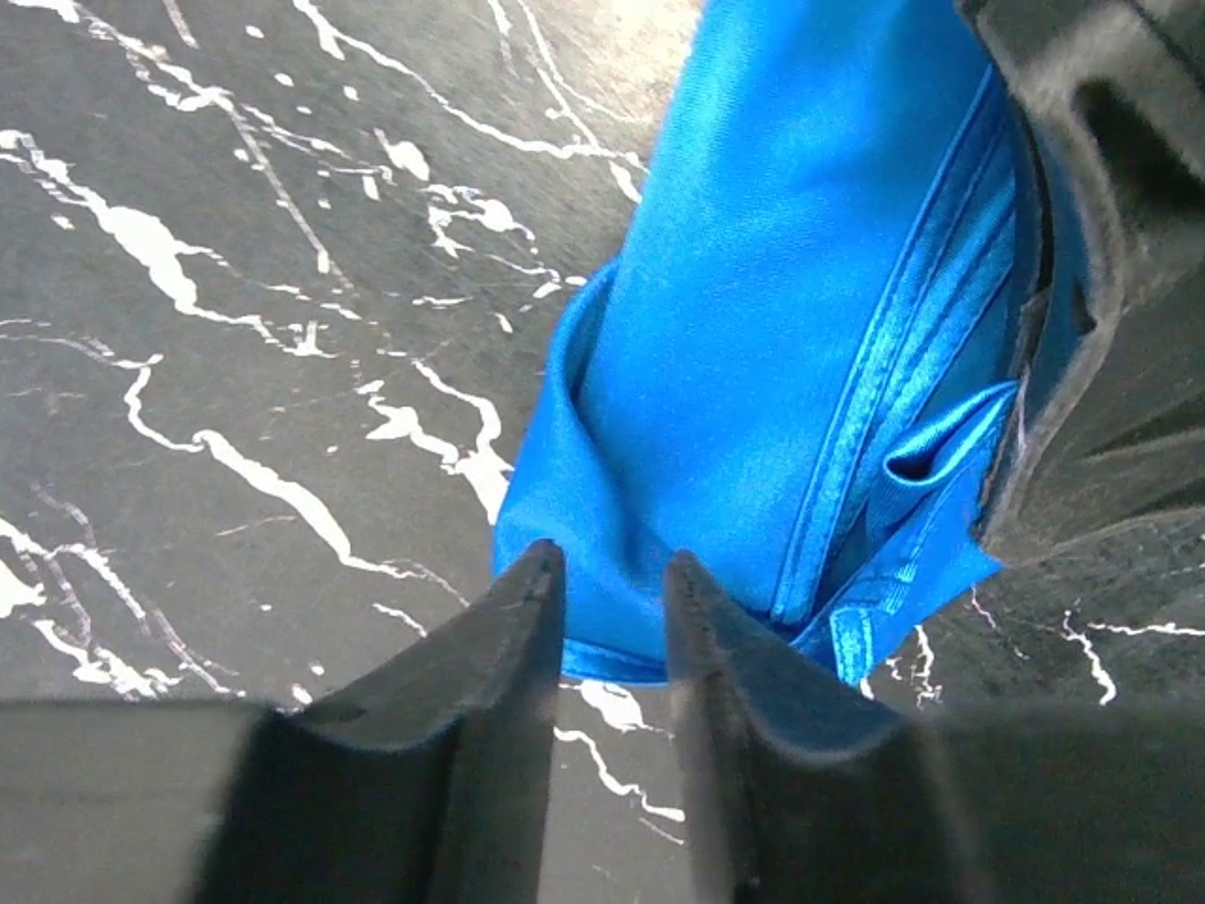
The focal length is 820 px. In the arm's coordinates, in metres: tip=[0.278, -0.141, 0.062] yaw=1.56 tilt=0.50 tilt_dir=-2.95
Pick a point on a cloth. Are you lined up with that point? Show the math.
Cloth: at (769, 424)
Where the gripper would land: (629, 481)
Offset right in the picture ≈ 0.030 m
Offset up in the picture ≈ 0.012 m
Picture right, in the arm's axes = (cos(yaw), sin(yaw)) = (cos(1.56), sin(1.56)) = (0.011, 1.000)
Picture up, in the arm's axes = (-sin(yaw), cos(yaw)) = (-1.000, 0.011)
Move = offset right · picture right + offset up · picture up = 0.030 · (0.011, 1.000) + 0.012 · (-1.000, 0.011) = (-0.012, 0.030) m
Goal = tip + move = (0.278, -0.141) + (-0.012, 0.030) = (0.266, -0.111) m
Distance to move = √((-0.012)² + 0.030²) = 0.032 m
Lined up (within 0.02 m)? 0.032 ≥ 0.02, so no
